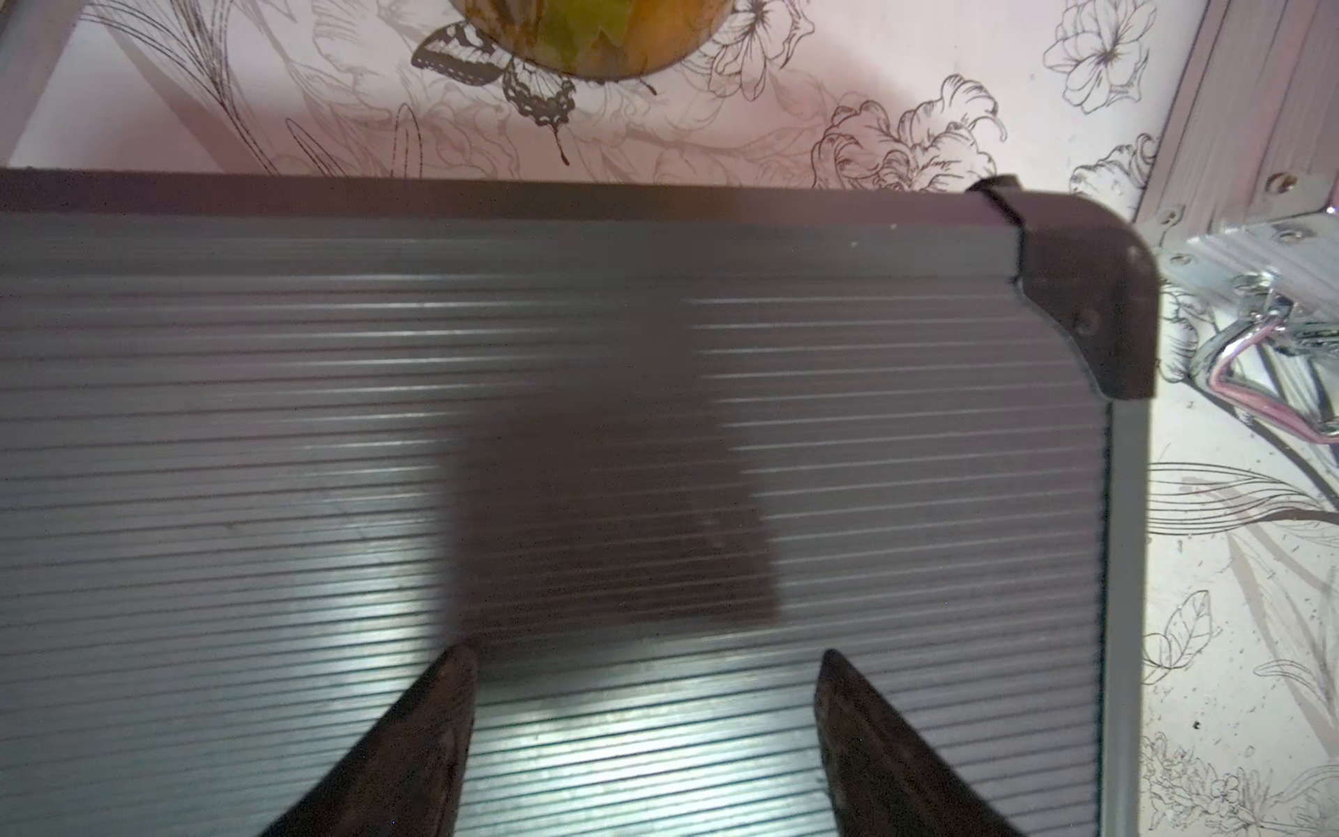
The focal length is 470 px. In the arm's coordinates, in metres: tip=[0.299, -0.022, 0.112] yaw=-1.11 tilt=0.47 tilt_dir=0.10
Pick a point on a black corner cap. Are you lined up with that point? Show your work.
Black corner cap: pixel (1085, 263)
Where the gripper would land: (643, 651)
Offset right in the picture ~ 0.104 m
Offset up in the picture ~ 0.082 m
Picture right, in the arm's axes = (cos(yaw), sin(yaw)) = (cos(-1.11), sin(-1.11)) = (0.445, -0.896)
Picture up, in the arm's axes = (-sin(yaw), cos(yaw)) = (0.896, 0.445)
Move = offset right * picture right + offset up * picture up = 0.104 * (0.445, -0.896) + 0.082 * (0.896, 0.445) = (0.120, -0.057) m
Target = tip + move = (0.299, -0.022) + (0.120, -0.057) = (0.419, -0.079) m
Length of the move = sqrt(0.120**2 + (-0.057)**2) = 0.133 m
Lined up (within 0.02 m)? 0.133 >= 0.02, so no
